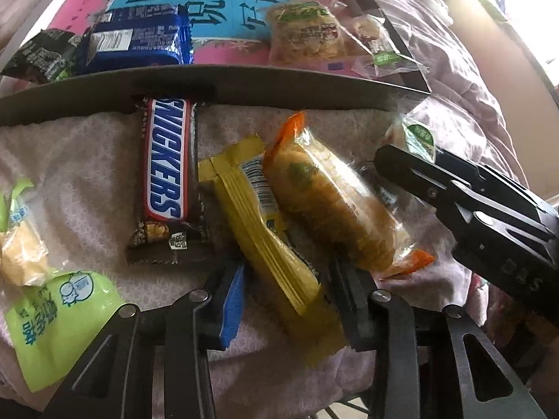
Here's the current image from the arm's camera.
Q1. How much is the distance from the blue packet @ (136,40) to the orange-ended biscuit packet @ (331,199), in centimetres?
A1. 12 cm.

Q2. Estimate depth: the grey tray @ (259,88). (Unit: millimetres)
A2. 114 mm.

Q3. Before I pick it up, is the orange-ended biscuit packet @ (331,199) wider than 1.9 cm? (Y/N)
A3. Y.

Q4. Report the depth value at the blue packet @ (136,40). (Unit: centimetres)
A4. 9 cm.

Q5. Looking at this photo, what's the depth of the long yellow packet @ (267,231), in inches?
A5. 4 in.

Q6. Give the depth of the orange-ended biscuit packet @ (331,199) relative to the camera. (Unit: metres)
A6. 0.10 m.

